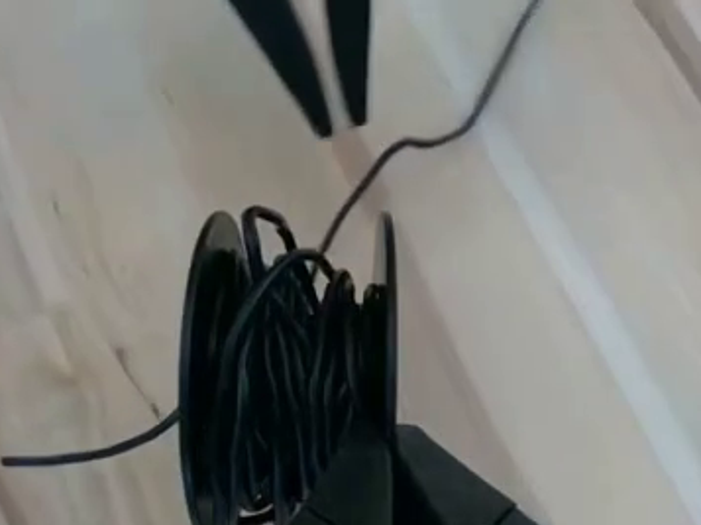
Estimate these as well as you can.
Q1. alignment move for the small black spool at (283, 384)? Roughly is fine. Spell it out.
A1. left by two centimetres; up by one centimetre

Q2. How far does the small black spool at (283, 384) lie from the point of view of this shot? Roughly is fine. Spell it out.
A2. twelve centimetres

